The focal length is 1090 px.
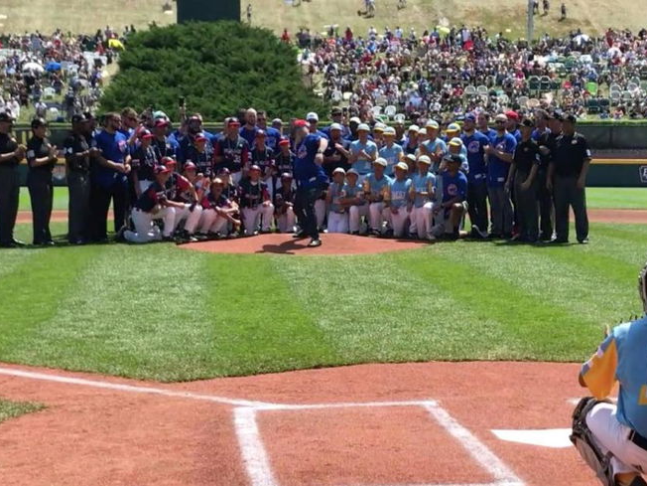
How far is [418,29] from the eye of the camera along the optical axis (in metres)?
71.4

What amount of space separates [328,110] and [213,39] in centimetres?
490

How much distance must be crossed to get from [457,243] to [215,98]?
22.3m

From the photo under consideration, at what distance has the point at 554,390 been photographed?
8.54 meters

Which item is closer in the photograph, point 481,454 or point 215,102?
point 481,454

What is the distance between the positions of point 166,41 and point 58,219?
1800cm

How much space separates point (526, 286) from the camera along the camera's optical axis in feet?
42.1

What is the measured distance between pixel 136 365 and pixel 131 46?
32.7 m

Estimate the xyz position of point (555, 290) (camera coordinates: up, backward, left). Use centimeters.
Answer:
(-56, -1258, -270)

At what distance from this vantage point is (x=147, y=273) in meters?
14.1

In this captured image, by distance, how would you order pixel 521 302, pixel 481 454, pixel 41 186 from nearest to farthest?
1. pixel 481 454
2. pixel 521 302
3. pixel 41 186

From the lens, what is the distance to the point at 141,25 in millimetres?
71747

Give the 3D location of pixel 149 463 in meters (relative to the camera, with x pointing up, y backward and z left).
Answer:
(-1.34, -6.69, 1.06)

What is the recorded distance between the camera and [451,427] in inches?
290

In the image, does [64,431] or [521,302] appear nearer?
[64,431]

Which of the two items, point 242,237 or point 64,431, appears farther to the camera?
point 242,237

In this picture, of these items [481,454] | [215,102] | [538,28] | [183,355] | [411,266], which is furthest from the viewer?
[538,28]

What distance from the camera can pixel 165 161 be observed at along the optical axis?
56.4 ft

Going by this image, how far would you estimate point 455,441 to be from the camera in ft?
23.0

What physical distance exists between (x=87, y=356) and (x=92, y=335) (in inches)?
32.1

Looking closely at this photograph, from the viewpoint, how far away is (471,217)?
1795cm

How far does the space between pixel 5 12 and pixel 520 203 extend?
62.0 metres

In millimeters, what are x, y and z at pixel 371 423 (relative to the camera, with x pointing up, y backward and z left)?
(-1251, -7536, -333)
